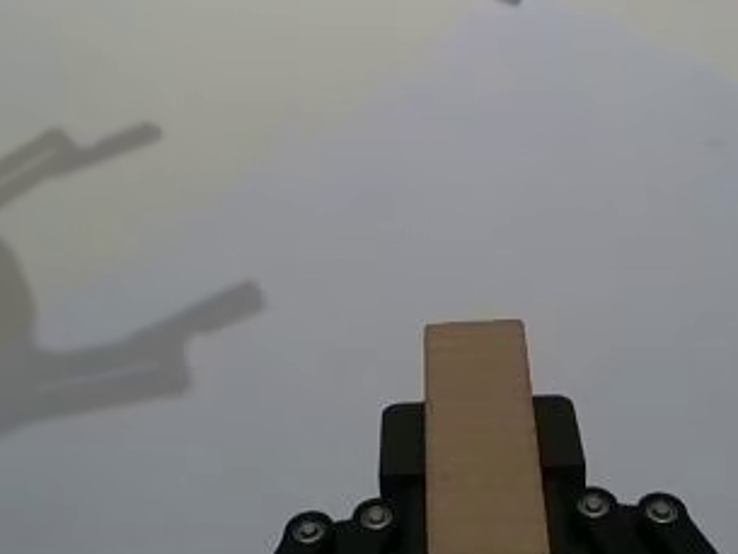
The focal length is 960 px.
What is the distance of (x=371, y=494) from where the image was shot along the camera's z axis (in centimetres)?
23.7

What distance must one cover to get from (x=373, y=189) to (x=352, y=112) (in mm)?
39

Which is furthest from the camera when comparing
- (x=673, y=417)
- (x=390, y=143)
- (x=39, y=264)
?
(x=390, y=143)

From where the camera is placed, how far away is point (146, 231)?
30.1cm

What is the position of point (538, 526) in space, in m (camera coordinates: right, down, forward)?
(0.026, 0.037, 0.145)

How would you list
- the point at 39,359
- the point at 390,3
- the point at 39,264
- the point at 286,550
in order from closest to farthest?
1. the point at 286,550
2. the point at 39,359
3. the point at 39,264
4. the point at 390,3

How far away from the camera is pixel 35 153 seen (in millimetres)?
329

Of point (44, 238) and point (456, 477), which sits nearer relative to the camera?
point (456, 477)

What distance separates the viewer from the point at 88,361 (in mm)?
270

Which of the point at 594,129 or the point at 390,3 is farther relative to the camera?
the point at 390,3

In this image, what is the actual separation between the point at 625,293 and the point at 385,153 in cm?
9.4

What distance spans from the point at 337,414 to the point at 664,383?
0.283 ft

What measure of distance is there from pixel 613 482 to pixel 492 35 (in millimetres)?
186

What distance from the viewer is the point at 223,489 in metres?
0.24

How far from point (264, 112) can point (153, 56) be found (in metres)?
0.06

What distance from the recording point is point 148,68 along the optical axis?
355 millimetres

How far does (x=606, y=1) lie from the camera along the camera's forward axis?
0.36 metres

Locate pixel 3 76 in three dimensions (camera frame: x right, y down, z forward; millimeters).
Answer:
(-134, -75, 357)

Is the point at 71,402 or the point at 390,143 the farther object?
the point at 390,143

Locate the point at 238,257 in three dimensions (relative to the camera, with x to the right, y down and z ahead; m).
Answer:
(-0.039, -0.006, 0.292)

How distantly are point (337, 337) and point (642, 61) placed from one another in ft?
0.52

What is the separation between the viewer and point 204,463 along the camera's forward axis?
0.808 ft

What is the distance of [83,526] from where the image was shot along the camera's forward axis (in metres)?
0.24
